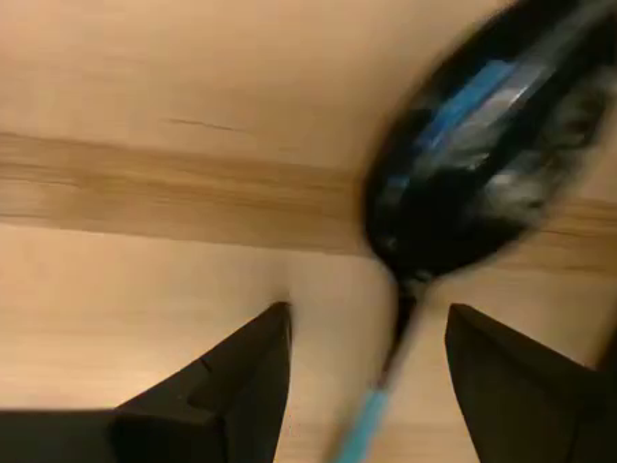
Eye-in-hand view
Input: Sideways adjustment for the spoon @ x=488, y=142, in inches? Return JSON. Positive means right.
Output: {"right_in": 0.9}
Input: Give the vertical distance between the gripper's pointing direction and the spoon @ x=488, y=142 in the hand-mounted camera view. Report lengths in inches. Return JSON. Use signs: + is down.
Output: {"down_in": -1.7}
